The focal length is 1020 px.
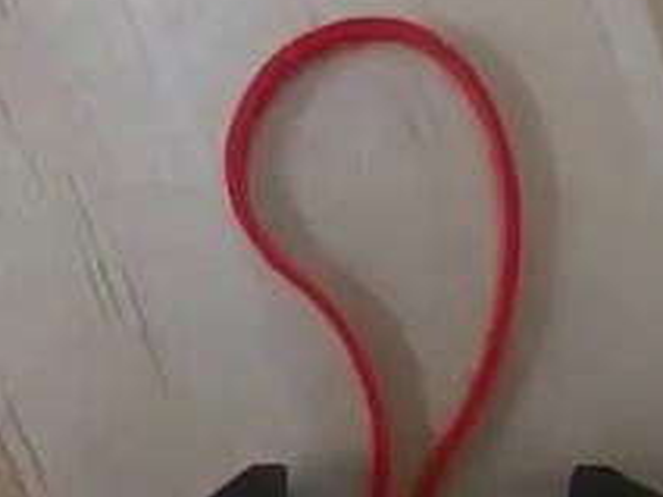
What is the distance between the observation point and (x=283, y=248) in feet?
0.371

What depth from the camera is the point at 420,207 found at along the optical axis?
0.371 feet

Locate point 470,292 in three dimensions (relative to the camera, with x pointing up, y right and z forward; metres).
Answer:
(-0.005, 0.015, 0.112)

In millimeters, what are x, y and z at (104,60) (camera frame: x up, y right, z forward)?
(21, -25, 115)

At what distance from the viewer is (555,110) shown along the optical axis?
113 mm

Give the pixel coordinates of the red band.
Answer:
(379, 311)

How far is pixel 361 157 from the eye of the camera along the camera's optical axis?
0.373 ft

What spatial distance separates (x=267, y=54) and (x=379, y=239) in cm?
2.4

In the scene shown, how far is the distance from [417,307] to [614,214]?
2.4 centimetres

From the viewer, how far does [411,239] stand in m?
0.113

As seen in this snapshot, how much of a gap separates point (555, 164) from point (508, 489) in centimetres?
3.6

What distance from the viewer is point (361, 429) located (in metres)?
0.111

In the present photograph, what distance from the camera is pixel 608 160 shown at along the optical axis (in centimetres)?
11.3

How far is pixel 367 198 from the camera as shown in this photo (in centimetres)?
11.3
